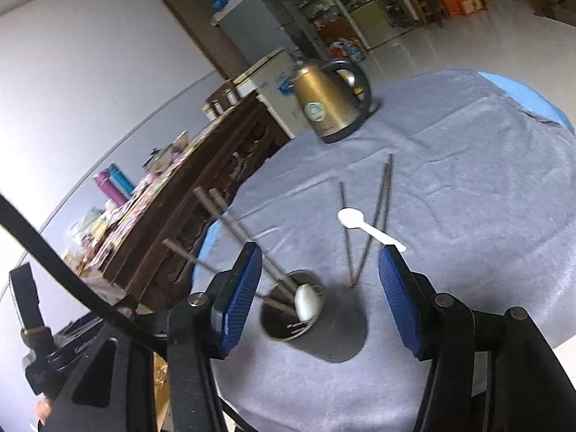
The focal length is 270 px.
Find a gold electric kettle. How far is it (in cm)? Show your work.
Pixel: (332, 102)
Edge pixels: (317, 60), (353, 132)
Span in the image = √((353 − 317)² + (132 − 60)²) = 80 px
Physical span ≈ 20.7 cm
Distance from the camera = focal length × physical span / span in the image = 270 × 20.7 / 80 = 69.9 cm
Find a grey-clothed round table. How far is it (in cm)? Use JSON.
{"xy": [463, 198], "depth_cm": 32.7}
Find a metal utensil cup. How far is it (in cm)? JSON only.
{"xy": [338, 327], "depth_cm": 22.8}
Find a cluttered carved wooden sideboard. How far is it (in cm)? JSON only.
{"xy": [174, 201], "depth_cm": 66.3}
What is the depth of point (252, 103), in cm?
111.4
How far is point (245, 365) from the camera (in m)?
0.315
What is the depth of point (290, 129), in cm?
208.6
